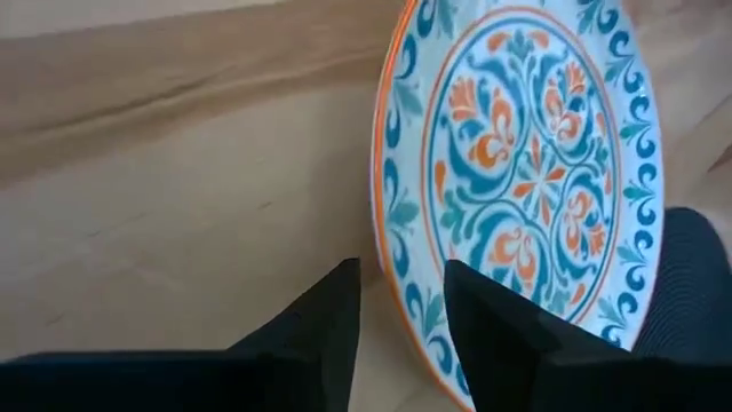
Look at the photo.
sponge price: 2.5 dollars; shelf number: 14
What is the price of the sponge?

2.5 dollars

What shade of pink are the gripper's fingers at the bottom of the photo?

The gripper's fingers are not pink; they are black.

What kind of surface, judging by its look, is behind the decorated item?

A light brown surface with wood grain is behind it.

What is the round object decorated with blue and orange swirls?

A patterned plate

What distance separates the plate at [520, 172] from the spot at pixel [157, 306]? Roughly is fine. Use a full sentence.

The 3D distance between the plate at [520, 172] and the spot at pixel [157, 306] comes to 14 cm.

